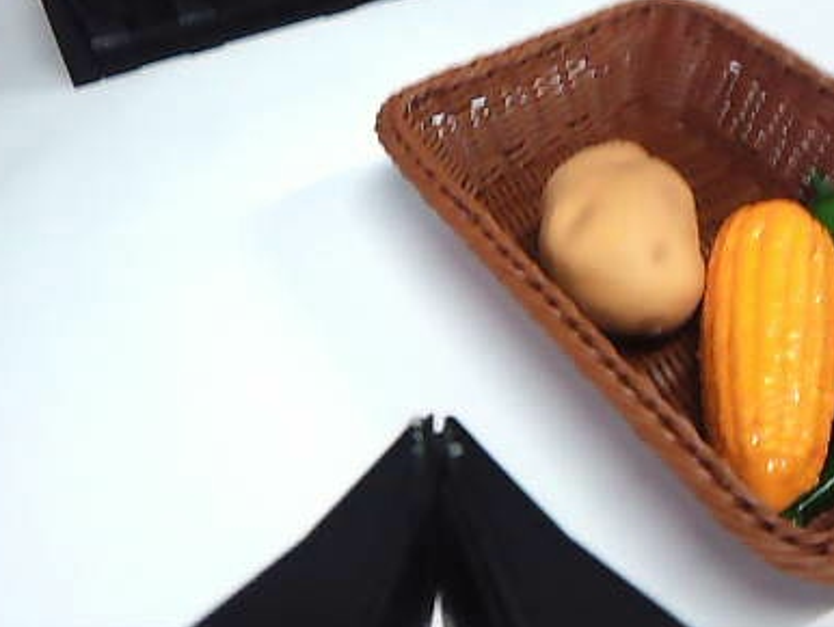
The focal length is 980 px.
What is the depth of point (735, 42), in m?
0.490
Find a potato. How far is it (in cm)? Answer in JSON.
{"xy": [619, 236], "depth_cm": 38.0}
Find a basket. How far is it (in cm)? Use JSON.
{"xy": [582, 89], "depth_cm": 51.0}
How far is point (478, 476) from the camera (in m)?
0.110
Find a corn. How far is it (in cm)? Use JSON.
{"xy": [770, 344], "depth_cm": 35.6}
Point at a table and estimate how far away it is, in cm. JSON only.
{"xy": [55, 295], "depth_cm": 47.7}
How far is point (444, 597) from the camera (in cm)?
11.1
